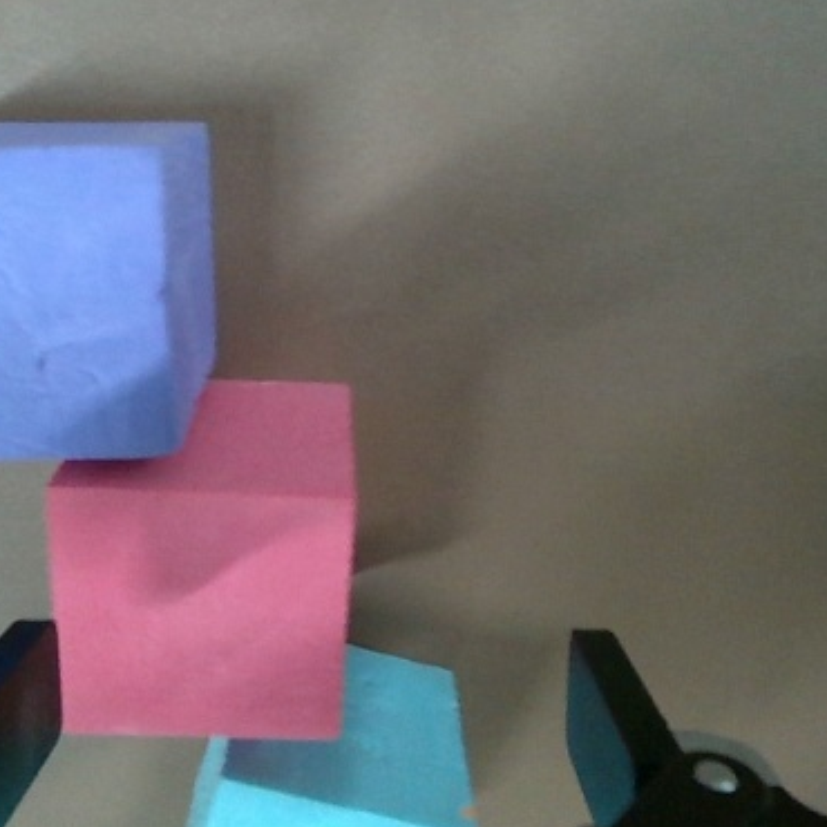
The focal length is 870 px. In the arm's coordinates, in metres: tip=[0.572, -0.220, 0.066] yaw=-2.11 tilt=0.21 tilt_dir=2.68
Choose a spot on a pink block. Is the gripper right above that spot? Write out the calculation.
Pink block: pixel (204, 559)
Going straight down, the gripper lands at: (317, 635)
Offset right in the image: about -0.022 m
Offset up in the image: about 0.019 m
Image right, in the arm's axes = (cos(yaw), sin(yaw)) = (cos(-2.11), sin(-2.11)) = (-0.513, -0.858)
Image up, in the arm's axes = (-sin(yaw), cos(yaw)) = (0.858, -0.513)
Move = offset right * image right + offset up * image up = -0.022 * (-0.513, -0.858) + 0.019 * (0.858, -0.513) = (0.028, 0.009) m
New position = tip + move = (0.572, -0.220) + (0.028, 0.009) = (0.600, -0.211) m
Length of the move = sqrt(0.028^2 + 0.009^2) = 0.029 m
Lined up (within 0.02 m)? 0.029 >= 0.02, so no
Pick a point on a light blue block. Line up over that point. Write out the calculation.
Light blue block: pixel (340, 787)
Going straight down, the gripper lands at: (317, 635)
Offset right in the image: about 0.003 m
Offset up in the image: about -0.047 m
Image right, in the arm's axes = (cos(yaw), sin(yaw)) = (cos(-2.11), sin(-2.11)) = (-0.513, -0.858)
Image up, in the arm's axes = (-sin(yaw), cos(yaw)) = (0.858, -0.513)
Move = offset right * image right + offset up * image up = 0.003 * (-0.513, -0.858) + (-0.047) * (0.858, -0.513) = (-0.042, 0.022) m
New position = tip + move = (0.572, -0.220) + (-0.042, 0.022) = (0.530, -0.198) m
Length of the move = sqrt((-0.042)^2 + 0.022^2) = 0.047 m
Lined up already (within 0.02 m)? 0.047 >= 0.02, so no
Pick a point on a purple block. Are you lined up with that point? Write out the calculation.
Purple block: pixel (16, 293)
Going straight down, the gripper lands at: (317, 635)
Offset right in the image: about -0.052 m
Offset up in the image: about 0.073 m
Image right, in the arm's axes = (cos(yaw), sin(yaw)) = (cos(-2.11), sin(-2.11)) = (-0.513, -0.858)
Image up, in the arm's axes = (-sin(yaw), cos(yaw)) = (0.858, -0.513)
Move = offset right * image right + offset up * image up = -0.052 * (-0.513, -0.858) + 0.073 * (0.858, -0.513) = (0.089, 0.007) m
New position = tip + move = (0.572, -0.220) + (0.089, 0.007) = (0.661, -0.213) m
Length of the move = sqrt(0.089^2 + 0.007^2) = 0.089 m
Lined up (within 0.02 m)? 0.089 >= 0.02, so no
